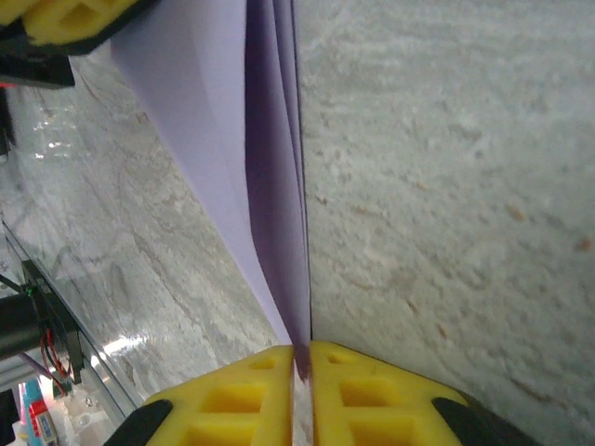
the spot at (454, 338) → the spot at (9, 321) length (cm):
43.8
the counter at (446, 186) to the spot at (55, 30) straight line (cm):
11.1
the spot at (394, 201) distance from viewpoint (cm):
7.0
